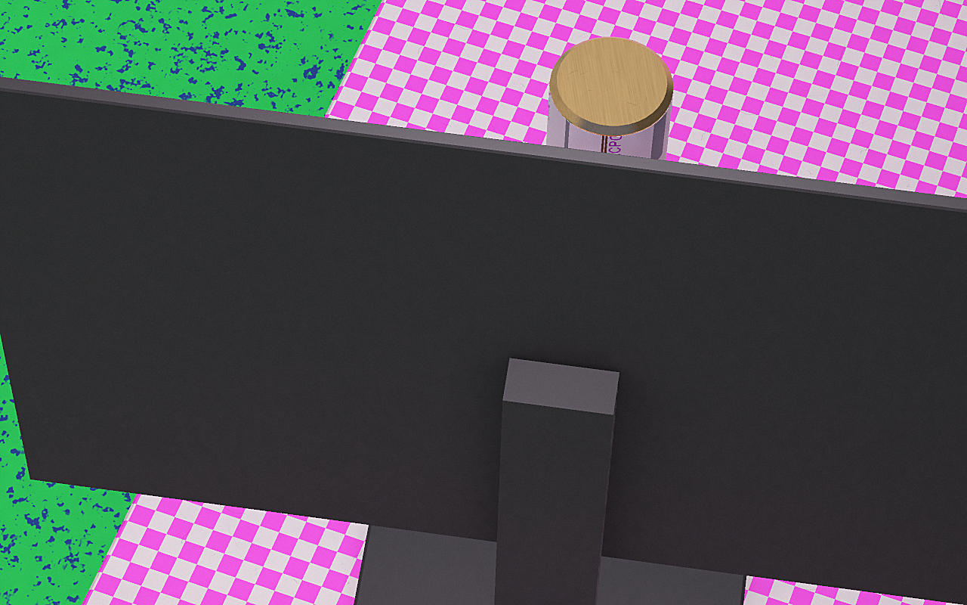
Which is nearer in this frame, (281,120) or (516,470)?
(281,120)

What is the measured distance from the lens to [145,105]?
1.435 metres

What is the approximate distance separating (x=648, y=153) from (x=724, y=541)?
0.295m

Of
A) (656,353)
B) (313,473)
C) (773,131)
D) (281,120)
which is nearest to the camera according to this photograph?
(281,120)

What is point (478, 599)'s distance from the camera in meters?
1.794

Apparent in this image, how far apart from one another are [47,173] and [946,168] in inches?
27.47

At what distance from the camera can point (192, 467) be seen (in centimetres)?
170.4

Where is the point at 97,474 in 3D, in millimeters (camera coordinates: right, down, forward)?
(-212, 94, 1726)

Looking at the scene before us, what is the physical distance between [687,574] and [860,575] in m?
0.138

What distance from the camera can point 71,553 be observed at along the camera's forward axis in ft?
9.428

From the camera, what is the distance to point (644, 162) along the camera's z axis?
4.666 ft

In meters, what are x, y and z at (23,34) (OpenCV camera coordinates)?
(-0.468, -0.273, 3.203)

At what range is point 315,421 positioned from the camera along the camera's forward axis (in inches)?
64.76

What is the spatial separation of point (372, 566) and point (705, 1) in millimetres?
473

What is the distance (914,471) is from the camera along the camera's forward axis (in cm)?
160.1

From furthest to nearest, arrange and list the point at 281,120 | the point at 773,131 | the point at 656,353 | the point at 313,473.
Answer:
the point at 773,131
the point at 313,473
the point at 656,353
the point at 281,120

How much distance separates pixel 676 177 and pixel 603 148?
449 mm

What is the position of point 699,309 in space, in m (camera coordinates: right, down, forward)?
(0.103, 0.003, 1.507)

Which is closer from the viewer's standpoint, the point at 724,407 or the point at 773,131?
the point at 724,407

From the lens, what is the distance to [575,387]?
5.101 ft

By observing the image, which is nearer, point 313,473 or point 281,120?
point 281,120

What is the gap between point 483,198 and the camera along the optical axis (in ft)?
4.776

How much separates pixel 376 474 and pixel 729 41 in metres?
0.486
